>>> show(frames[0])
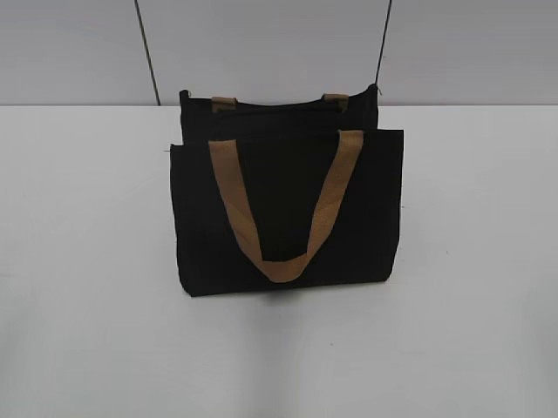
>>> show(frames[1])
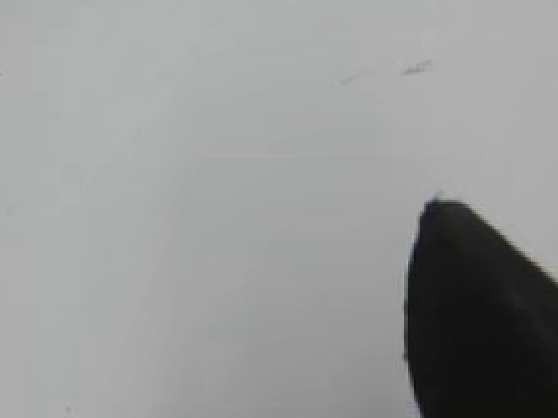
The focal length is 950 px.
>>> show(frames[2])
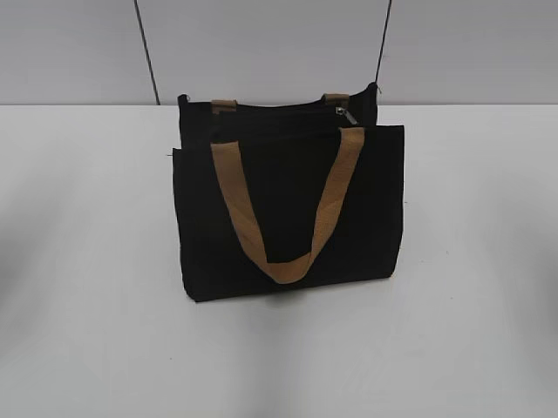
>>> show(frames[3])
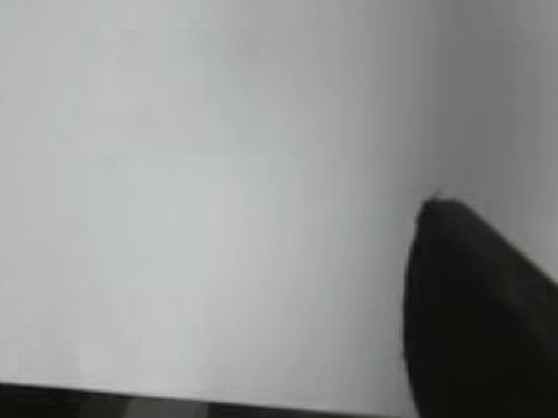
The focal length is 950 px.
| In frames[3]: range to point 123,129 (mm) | 335 |
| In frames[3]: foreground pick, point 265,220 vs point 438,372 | point 438,372 |
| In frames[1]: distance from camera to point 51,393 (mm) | 323 |
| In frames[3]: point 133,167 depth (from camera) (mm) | 339 |
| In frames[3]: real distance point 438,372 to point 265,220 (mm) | 229 |
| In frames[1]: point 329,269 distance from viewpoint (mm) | 346 |
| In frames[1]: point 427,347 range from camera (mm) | 118 |
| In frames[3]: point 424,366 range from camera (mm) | 118 |
